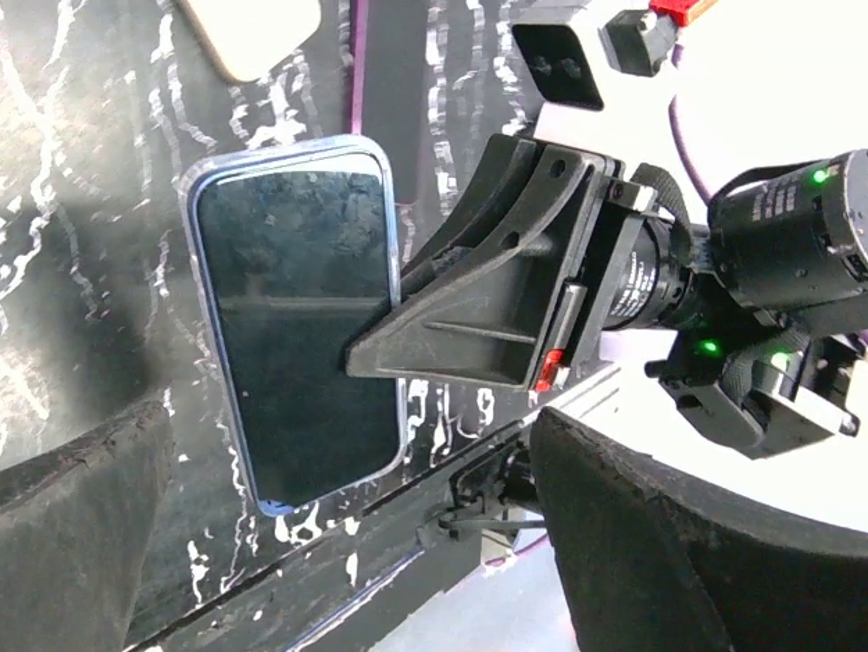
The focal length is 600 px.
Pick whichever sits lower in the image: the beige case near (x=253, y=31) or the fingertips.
The fingertips
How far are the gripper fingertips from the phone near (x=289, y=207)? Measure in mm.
82 millimeters
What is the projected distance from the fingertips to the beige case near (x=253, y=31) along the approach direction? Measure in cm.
25.6 centimeters
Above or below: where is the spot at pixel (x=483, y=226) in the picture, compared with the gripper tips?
Above
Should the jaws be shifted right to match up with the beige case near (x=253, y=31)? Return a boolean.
False
